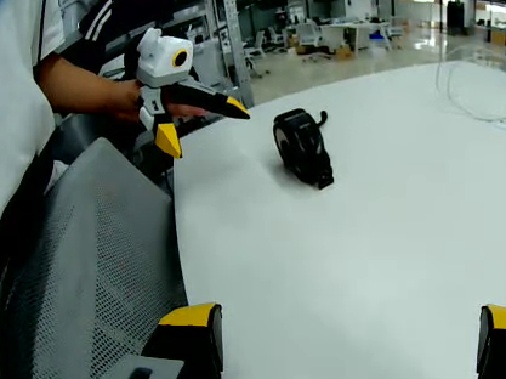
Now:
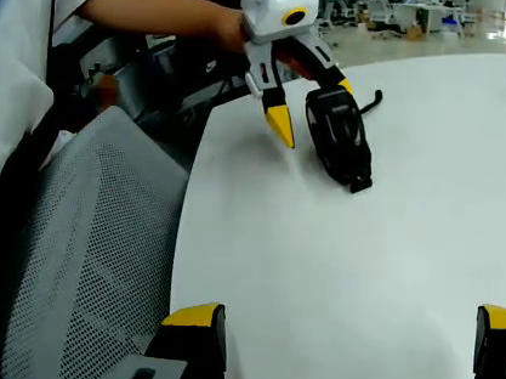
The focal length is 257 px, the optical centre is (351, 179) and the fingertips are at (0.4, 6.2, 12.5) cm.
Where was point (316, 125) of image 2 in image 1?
[285, 141]
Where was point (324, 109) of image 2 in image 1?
[293, 128]
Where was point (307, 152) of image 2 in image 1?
[275, 165]
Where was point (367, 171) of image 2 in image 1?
[329, 171]
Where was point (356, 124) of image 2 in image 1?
[317, 136]
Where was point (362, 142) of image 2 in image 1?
[322, 151]
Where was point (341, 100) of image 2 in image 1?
[304, 119]
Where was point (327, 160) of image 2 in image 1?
[297, 167]
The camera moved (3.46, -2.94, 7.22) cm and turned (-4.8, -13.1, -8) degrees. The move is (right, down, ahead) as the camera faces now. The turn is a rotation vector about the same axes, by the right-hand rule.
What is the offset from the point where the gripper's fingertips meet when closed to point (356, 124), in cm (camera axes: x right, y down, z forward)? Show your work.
In image 1: (317, 136)
Lens distortion: small
Corrected for the turn = (317, 136) rotated by (4.8, 13.1, 8) degrees = (384, 113)
Disparity in x = 384 - 356 = 28 px
Pixels from centre = 384 - 351 = 33 px
Depth = (focal length * move right - pixels from centre * move ahead) / disparity = (257 * 3.46 - 33 * 7.22) / 28 = (889.22 - 238.26) / 28 = 650.96 / 28 = 23.2 cm
Right of the camera = (x - centre x) * depth / focal length = (356 - 351) * 23.2 / 257 = 0.5 cm
Down from the camera = (y - centre y) * depth / focal length = (124 - 179) * 23.2 / 257 = -5.0 cm
Offset = (right, down, depth) - fingertips = (0.5, -5.0, 23.2) - (0.4, 6.2, 12.5) = (0.1, -11.2, 10.7) cm
Would the fingertips close on that exact spot? no
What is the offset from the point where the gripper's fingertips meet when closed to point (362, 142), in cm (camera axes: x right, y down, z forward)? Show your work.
In image 1: (322, 151)
Lens distortion: small
Corrected for the turn = (322, 151) rotated by (4.8, 13.1, 8) degrees = (387, 129)
Disparity in x = 387 - 362 = 25 px
Pixels from centre = 387 - 351 = 36 px
Depth = (focal length * move right - pixels from centre * move ahead) / disparity = (257 * 3.46 - 36 * 7.22) / 25 = (889.22 - 259.92) / 25 = 629.3 / 25 = 25.2 cm
Right of the camera = (x - centre x) * depth / focal length = (362 - 351) * 25.2 / 257 = 1.1 cm
Down from the camera = (y - centre y) * depth / focal length = (142 - 179) * 25.2 / 257 = -3.6 cm
Offset = (right, down, depth) - fingertips = (1.1, -3.6, 25.2) - (0.4, 6.2, 12.5) = (0.7, -9.8, 12.7) cm
Would the fingertips close on that exact spot? no
